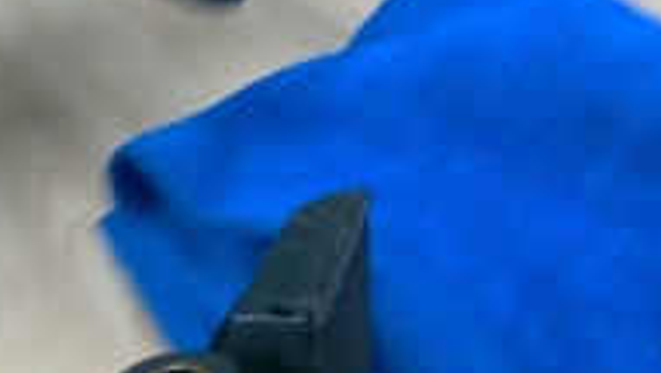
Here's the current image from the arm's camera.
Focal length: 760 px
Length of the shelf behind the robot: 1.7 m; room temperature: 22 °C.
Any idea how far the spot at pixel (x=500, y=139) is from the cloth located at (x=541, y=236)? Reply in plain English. Estimated: 27 mm.
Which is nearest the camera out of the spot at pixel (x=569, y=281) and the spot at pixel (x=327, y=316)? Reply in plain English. The spot at pixel (x=327, y=316) is closest.
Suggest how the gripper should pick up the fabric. Pinch a folded edge gently.
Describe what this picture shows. A dark gripper finger reaches over a bright blue, ribbed-looking fabric lying on a pale, wood-like surface.
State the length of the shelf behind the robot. 1.7 m
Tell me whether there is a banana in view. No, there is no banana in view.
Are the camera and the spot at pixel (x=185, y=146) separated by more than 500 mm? no
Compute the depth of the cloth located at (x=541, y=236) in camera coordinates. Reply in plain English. Maybe 165 mm.
